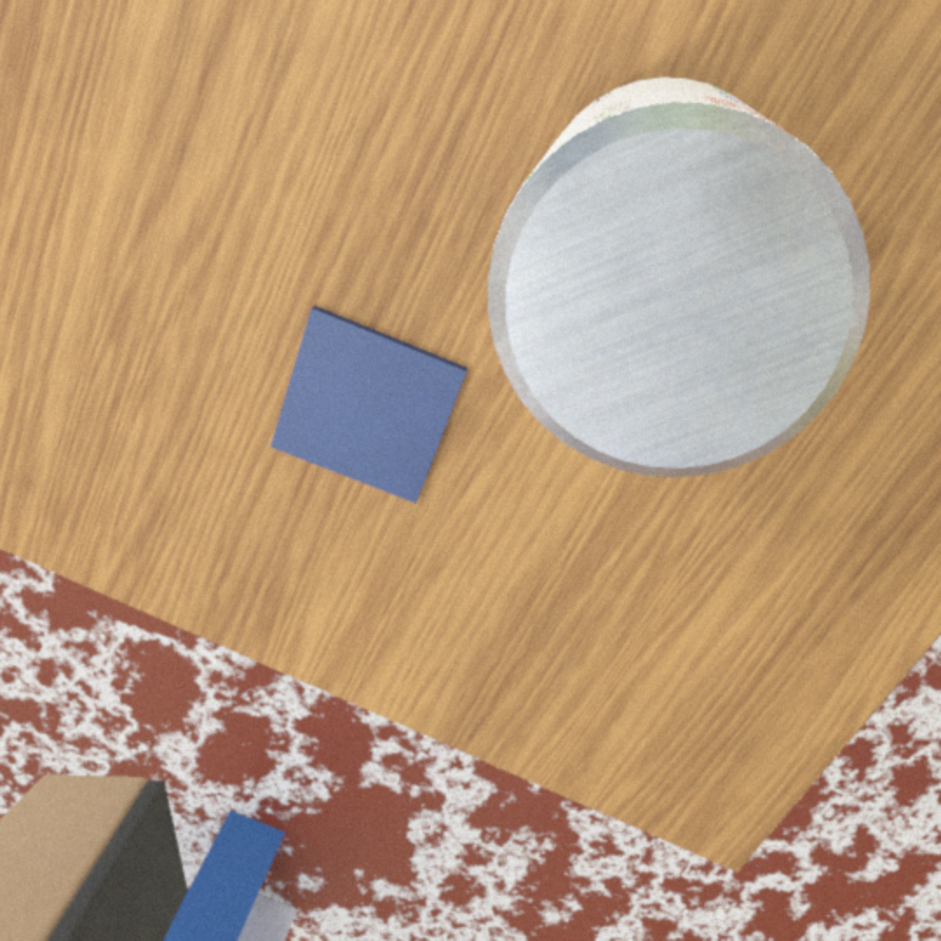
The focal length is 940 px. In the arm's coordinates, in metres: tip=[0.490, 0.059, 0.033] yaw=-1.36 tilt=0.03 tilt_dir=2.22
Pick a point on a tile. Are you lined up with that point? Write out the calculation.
Tile: pixel (366, 405)
Going straight down, the gripper lands at: (614, 402)
Offset right in the picture: about -0.081 m
Offset up in the picture: about -0.044 m
Picture right, in the arm's axes = (cos(yaw), sin(yaw)) = (cos(-1.36), sin(-1.36)) = (0.209, -0.978)
Picture up, in the arm's axes = (-sin(yaw), cos(yaw)) = (0.978, 0.209)
Move = offset right * picture right + offset up * picture up = -0.081 * (0.209, -0.978) + (-0.044) * (0.978, 0.209) = (-0.060, 0.070) m
Goal = tip + move = (0.490, 0.059) + (-0.060, 0.070) = (0.430, 0.129) m
Length of the move = sqrt((-0.060)^2 + 0.070^2) = 0.092 m
Lined up (within 0.02 m)? 0.092 >= 0.02, so no
